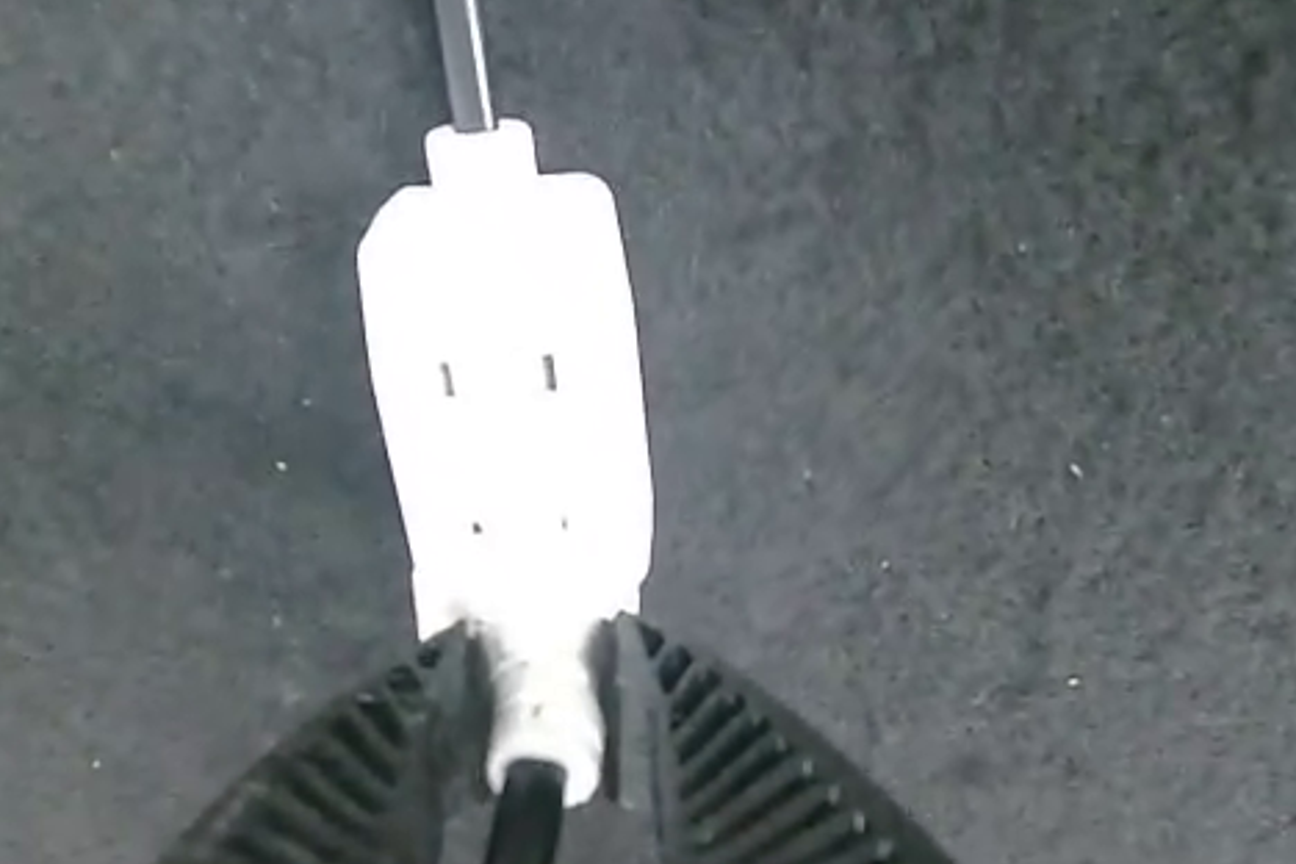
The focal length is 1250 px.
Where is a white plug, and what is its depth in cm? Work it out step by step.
Position in the image: (497, 306)
Edge pixels: (478, 134), (551, 759)
Size in the image = √((551 - 478)² + (759 - 134)²) = 629 px
Real size ≈ 7.0 cm
Depth = focal length · real size / size in the image = 1250 · 7.0 / 629 = 13.9 cm
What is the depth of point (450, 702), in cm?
12.0
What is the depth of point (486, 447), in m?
0.145
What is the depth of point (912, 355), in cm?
16.1
